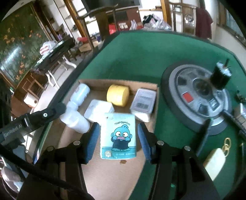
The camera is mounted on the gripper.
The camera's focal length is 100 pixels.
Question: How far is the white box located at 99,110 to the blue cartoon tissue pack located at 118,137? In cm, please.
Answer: 7.3 cm.

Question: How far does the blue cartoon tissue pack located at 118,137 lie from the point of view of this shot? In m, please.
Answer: 0.127 m.

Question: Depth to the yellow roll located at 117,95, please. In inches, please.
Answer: 7.0 in.

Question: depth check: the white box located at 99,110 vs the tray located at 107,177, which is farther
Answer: The white box.

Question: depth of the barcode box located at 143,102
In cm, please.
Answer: 15.1 cm.

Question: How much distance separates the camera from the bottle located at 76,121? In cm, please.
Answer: 16.1 cm.

